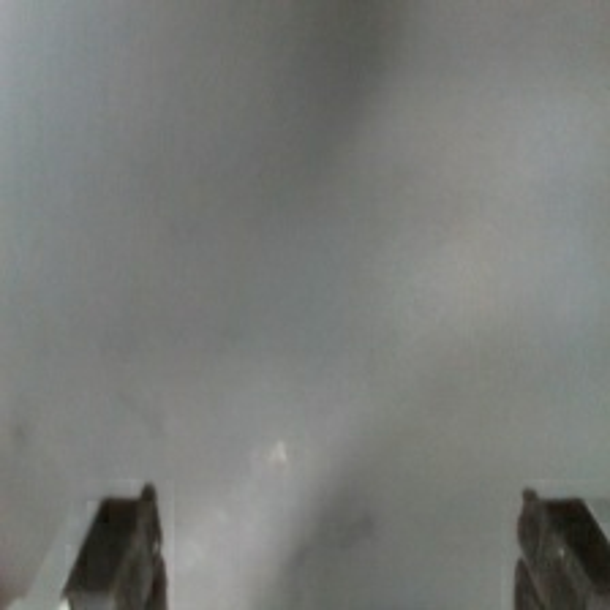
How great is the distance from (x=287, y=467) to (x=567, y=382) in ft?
0.33

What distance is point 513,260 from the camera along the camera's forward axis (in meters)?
0.14

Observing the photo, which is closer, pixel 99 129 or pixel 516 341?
pixel 99 129

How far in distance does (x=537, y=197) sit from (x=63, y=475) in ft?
0.53

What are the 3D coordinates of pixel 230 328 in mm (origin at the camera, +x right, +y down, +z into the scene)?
(-25, 5, 136)

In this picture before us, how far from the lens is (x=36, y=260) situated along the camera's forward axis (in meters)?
0.13

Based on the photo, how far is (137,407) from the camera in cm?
14.3

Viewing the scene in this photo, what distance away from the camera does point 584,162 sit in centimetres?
12.7

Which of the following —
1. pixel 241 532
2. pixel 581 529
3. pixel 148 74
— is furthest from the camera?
pixel 241 532

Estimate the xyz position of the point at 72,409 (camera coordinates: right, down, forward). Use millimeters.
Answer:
(-78, 20, 141)

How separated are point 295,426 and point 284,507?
22 millimetres

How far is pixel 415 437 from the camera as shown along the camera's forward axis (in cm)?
15.4

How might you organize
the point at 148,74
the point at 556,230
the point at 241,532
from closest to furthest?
the point at 148,74 → the point at 556,230 → the point at 241,532

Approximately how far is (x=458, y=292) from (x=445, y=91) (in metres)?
0.04

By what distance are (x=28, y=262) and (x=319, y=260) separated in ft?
0.28

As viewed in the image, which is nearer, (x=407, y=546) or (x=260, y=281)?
(x=260, y=281)

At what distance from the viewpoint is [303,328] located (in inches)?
5.42

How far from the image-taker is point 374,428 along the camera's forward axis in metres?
0.15

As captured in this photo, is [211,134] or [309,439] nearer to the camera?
[211,134]

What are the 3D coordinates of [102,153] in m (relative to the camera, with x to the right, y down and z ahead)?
(-0.057, -0.022, 0.118)

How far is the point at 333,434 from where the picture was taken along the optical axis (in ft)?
0.49

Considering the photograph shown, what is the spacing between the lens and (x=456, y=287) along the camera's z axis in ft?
0.45

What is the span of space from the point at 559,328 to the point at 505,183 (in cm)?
3.9
